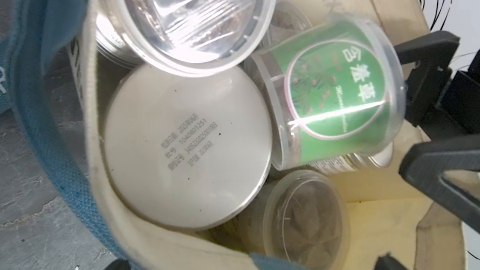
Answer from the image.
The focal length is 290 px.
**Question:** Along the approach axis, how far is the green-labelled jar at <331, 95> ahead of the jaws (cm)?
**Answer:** I'd say 8 centimetres.

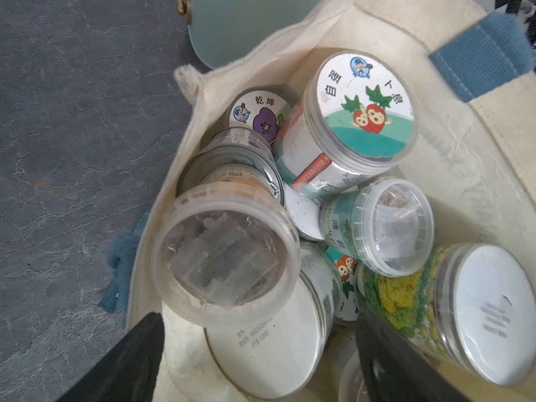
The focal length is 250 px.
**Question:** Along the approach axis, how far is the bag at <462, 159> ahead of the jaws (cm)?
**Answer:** I'd say 12 centimetres.

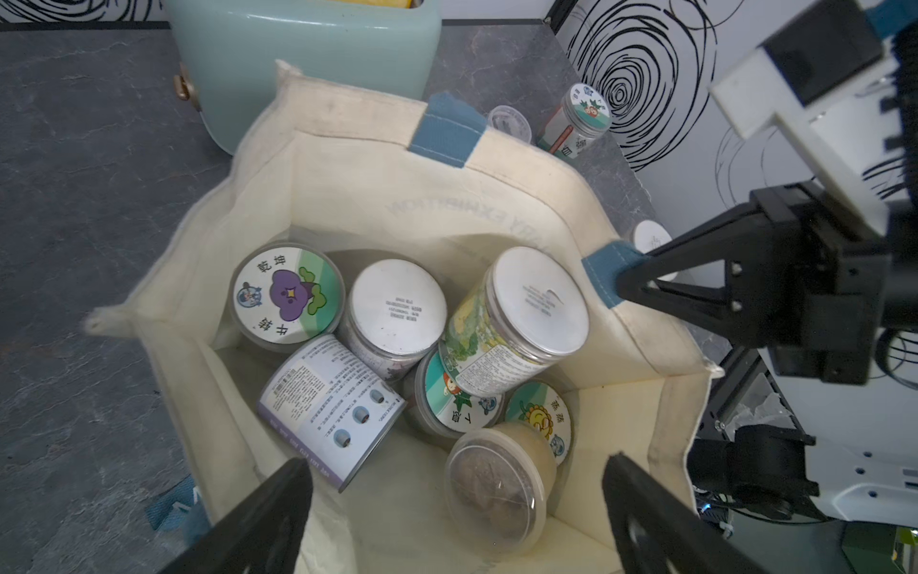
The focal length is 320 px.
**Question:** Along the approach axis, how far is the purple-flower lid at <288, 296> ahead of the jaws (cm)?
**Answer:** I'd say 13 centimetres.

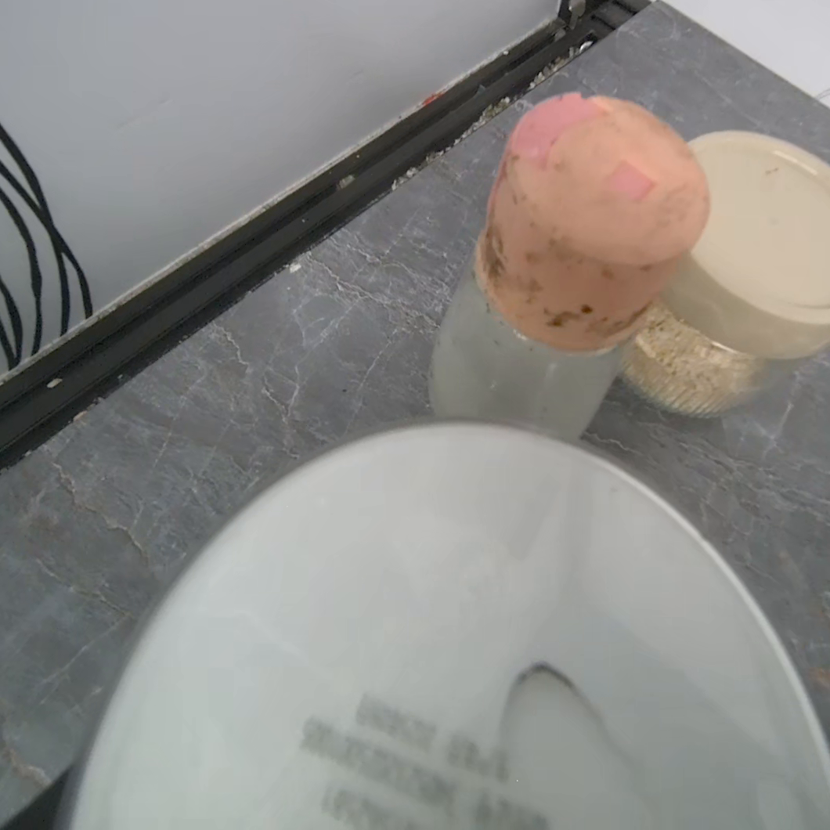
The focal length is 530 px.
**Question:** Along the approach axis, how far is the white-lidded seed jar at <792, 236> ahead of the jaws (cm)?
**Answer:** I'd say 11 centimetres.

